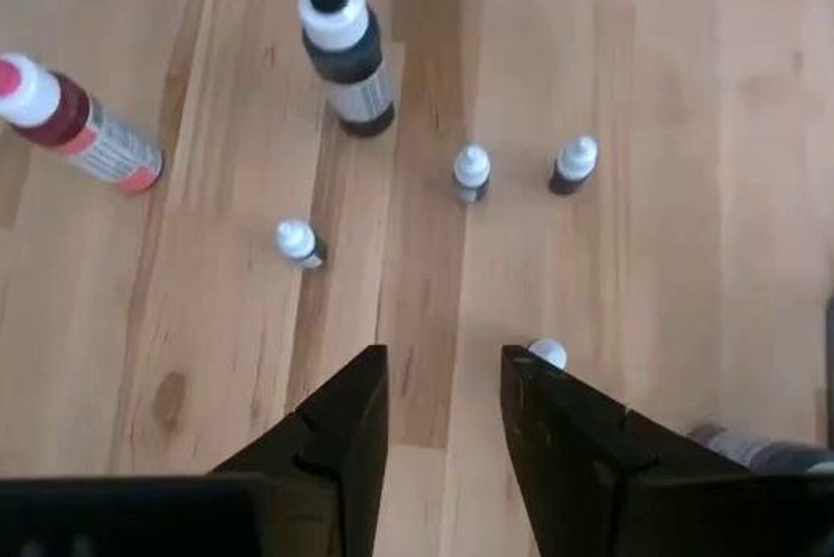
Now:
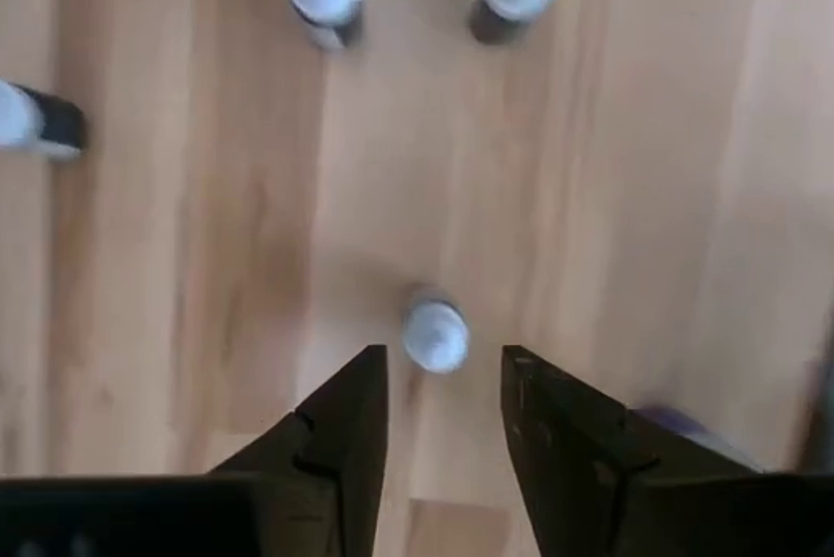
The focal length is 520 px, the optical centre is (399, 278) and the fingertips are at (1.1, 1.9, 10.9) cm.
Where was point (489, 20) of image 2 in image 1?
[559, 181]
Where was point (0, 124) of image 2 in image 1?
[304, 245]
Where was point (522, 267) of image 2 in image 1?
[595, 330]
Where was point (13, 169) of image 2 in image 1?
[282, 274]
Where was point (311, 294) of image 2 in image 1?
[458, 351]
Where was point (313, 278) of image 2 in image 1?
[459, 340]
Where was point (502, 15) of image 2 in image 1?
[566, 178]
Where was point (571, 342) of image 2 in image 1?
[635, 380]
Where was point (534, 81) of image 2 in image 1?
[590, 215]
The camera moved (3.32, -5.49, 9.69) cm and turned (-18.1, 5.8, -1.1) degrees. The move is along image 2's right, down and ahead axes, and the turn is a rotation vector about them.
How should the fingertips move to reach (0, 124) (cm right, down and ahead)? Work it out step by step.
Same point in image 1: (304, 245)
Lens distortion: small
Corrected for the turn = (304, 245) rotated by (18.1, -5.8, 1.1) degrees = (241, 65)
Disparity in x = 241 - 0 = 241 px
Pixels from centre = 241 - 399 = -158 px
Depth = (focal length * move right - pixels from centre * move ahead) / disparity = (520 * 3.32 - (-158) * 9.69) / 241 = (1726.4 - (-1531.02)) / 241 = 3257.42 / 241 = 13.5 cm
Right of the camera: about -10.5 cm
Down from the camera: about -4.1 cm
Offset = (right, down, depth) - fingertips = (-10.5, -4.1, 13.5) - (1.1, 1.9, 10.9) = (-11.6, -6.0, 2.6) cm
If I closed now, would that point be between the fingertips? no
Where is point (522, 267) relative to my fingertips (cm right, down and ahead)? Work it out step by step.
Same point in image 1: (595, 330)
Lens distortion: small
Corrected for the turn = (595, 330) rotated by (18.1, -5.8, 1.1) degrees = (540, 168)
Disparity in y = 168 - 267 = -99 px
Pixels from centre = 168 - 278 = -110 px
Depth = (focal length * move down - pixels from centre * move ahead) / disparity = (520 * (-5.49) - (-110) * 9.69) / (-99) = (-2854.8 - (-1065.9)) / (-99) = -1788.9 / (-99) = 18.1 cm
Right of the camera = (x - centre x) * depth / focal length = (522 - 399) * 18.1 / 520 = 4.3 cm
Down from the camera = (y - centre y) * depth / focal length = (267 - 278) * 18.1 / 520 = -0.4 cm
Offset = (right, down, depth) - fingertips = (4.3, -0.4, 18.1) - (1.1, 1.9, 10.9) = (3.2, -2.3, 7.2) cm
If I closed now, would that point be between the fingertips? no
